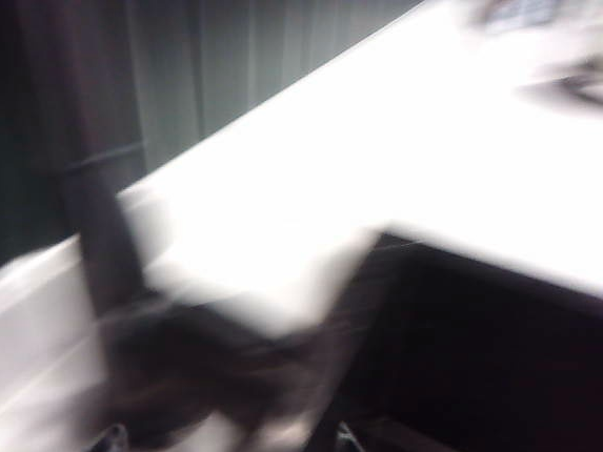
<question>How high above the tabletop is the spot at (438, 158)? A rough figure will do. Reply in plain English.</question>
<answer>Its height is 0 cm.</answer>
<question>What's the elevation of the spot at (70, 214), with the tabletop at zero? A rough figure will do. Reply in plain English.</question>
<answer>Its height is 7 cm.</answer>
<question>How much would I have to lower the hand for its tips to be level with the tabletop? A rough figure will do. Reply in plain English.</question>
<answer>The drop is 12 cm.</answer>
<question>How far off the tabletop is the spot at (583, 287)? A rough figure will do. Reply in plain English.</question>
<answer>It's 0 cm up.</answer>
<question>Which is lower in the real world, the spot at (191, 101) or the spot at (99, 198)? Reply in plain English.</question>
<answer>The spot at (99, 198) is lower.</answer>
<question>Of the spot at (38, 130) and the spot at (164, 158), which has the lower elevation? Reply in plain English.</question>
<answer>The spot at (164, 158) is lower.</answer>
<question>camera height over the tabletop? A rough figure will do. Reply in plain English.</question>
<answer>The camera is at 21 cm.</answer>
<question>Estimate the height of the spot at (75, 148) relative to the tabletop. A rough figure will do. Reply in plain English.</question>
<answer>Its height is 10 cm.</answer>
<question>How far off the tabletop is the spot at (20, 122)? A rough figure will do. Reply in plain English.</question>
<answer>It's 12 cm up.</answer>
